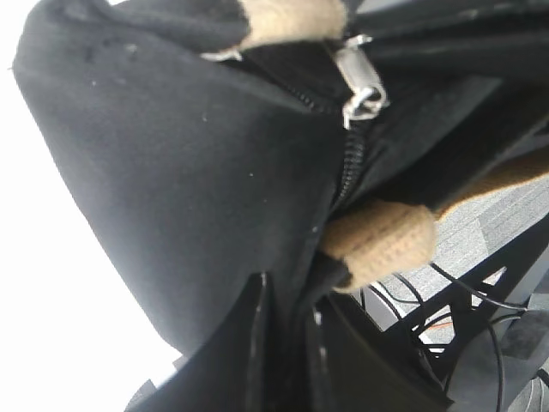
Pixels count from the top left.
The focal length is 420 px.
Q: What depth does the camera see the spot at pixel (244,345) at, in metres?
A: 0.086
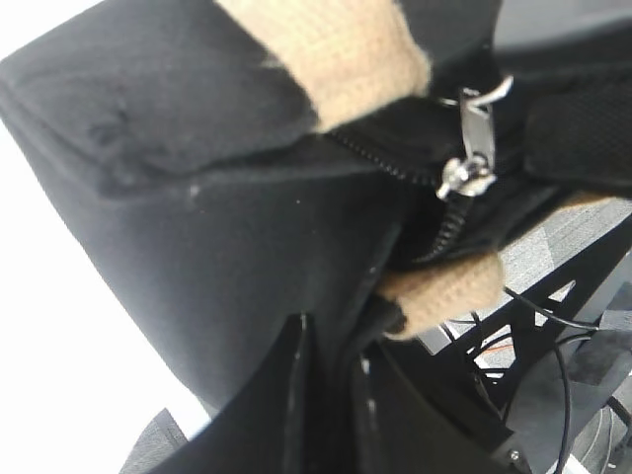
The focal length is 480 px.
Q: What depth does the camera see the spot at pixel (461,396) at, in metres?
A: 0.464
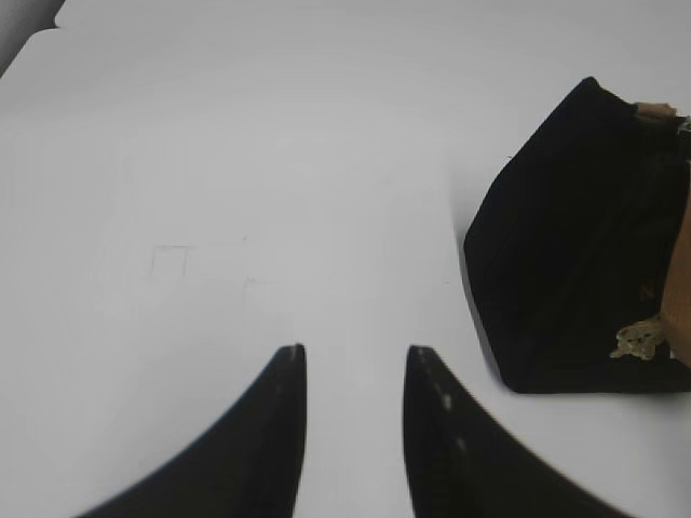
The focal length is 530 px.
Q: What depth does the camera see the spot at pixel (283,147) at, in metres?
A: 0.540
